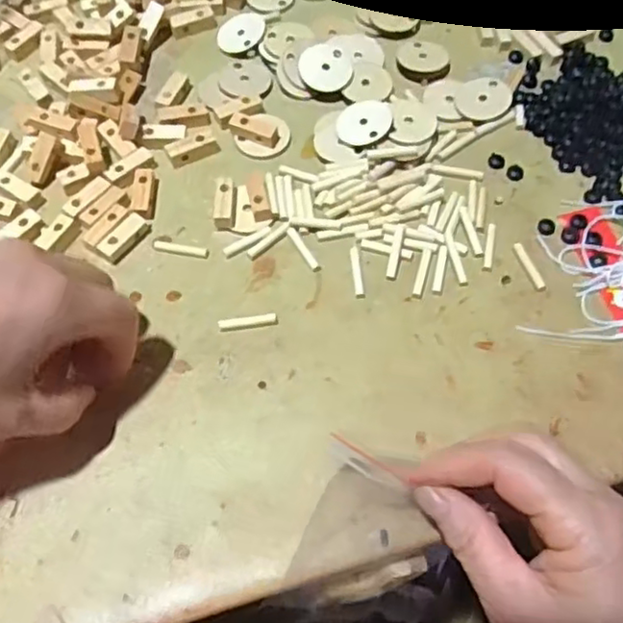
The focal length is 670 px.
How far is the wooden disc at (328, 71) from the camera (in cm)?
42.7
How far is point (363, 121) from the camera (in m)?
0.401
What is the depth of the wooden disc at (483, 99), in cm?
41.9
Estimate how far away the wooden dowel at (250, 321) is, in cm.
35.5
